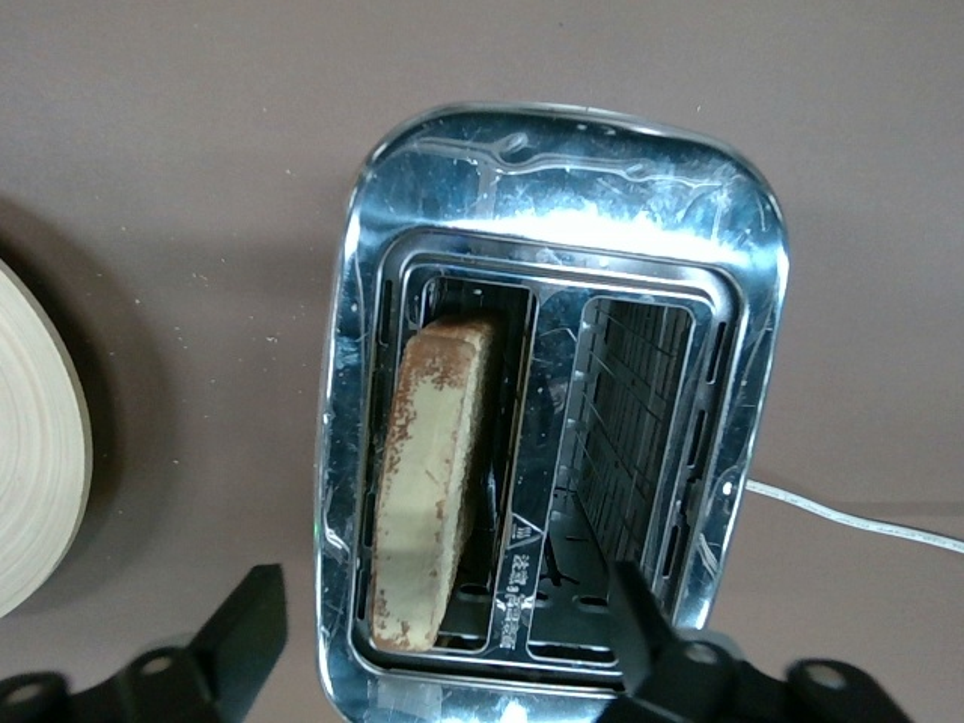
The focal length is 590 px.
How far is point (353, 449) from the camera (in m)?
0.20
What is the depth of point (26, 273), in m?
0.36
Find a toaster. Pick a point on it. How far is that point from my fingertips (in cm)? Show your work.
Where the fingertips would meet: pixel (447, 576), depth: about 16.4 cm
Toaster: pixel (621, 237), depth: about 18.3 cm
Ahead = object depth - fingertip depth = 18.3 - 16.4 = 1.9 cm
Right of the fingertips: about 5.4 cm
Down from the fingertips: about -10.0 cm
Total distance = sqrt(ahead^2 + right^2 + down^2) = sqrt(1.9^2 + 5.4^2 + (-10.0)^2) = 11.5 cm
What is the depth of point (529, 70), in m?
0.34
